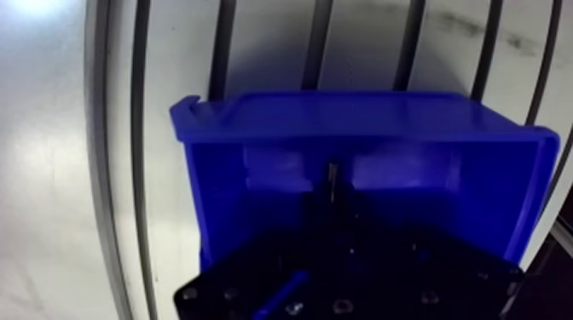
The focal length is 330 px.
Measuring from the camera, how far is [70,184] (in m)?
0.196

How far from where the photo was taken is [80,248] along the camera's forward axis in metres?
0.221

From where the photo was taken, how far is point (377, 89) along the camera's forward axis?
16.9cm

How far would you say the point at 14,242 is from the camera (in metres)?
0.233

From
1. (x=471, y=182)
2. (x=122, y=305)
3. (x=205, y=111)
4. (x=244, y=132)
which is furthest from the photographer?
(x=122, y=305)

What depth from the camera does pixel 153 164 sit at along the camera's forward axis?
0.199 m

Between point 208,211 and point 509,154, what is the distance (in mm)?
156

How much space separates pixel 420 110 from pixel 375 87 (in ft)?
0.140

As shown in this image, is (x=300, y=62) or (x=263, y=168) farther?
(x=263, y=168)

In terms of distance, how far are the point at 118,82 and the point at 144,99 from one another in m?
0.021

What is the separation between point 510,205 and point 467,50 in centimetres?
8.9

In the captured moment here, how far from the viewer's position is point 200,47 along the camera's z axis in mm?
167

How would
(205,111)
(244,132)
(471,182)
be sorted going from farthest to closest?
1. (471,182)
2. (205,111)
3. (244,132)

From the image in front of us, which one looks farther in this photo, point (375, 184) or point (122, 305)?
point (122, 305)

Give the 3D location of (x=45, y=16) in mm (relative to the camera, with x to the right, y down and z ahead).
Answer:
(-140, -90, 150)

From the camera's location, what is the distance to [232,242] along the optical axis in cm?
18.3

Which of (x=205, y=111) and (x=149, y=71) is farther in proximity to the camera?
(x=149, y=71)

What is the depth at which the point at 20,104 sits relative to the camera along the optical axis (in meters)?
0.174

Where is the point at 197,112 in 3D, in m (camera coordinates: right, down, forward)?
(-0.033, -0.022, 0.137)

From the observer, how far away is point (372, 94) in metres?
0.163

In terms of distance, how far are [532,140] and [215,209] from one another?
0.158 meters

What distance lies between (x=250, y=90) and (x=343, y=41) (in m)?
0.057

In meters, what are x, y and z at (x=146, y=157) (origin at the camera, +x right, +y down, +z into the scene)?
(-0.081, -0.003, 0.197)
